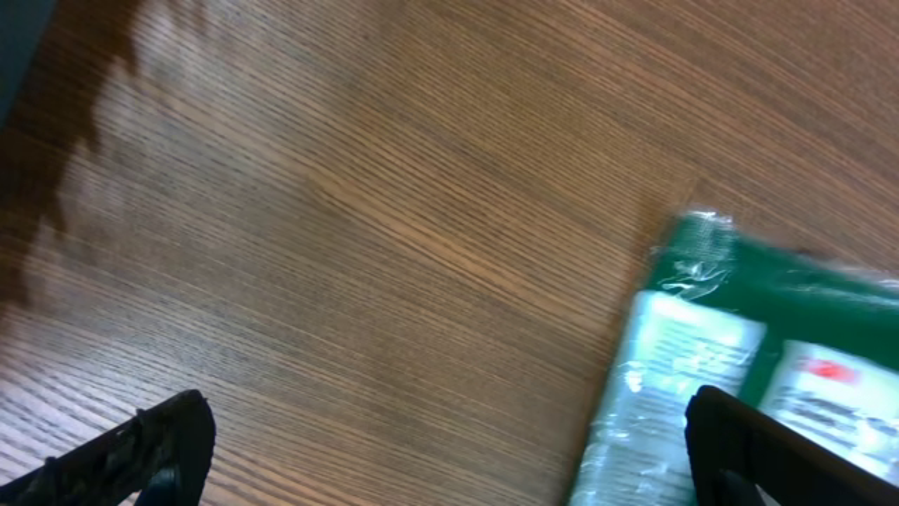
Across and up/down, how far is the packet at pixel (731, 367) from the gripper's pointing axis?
0.143 metres to the right, 0.081 metres down

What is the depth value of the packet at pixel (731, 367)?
0.230 metres

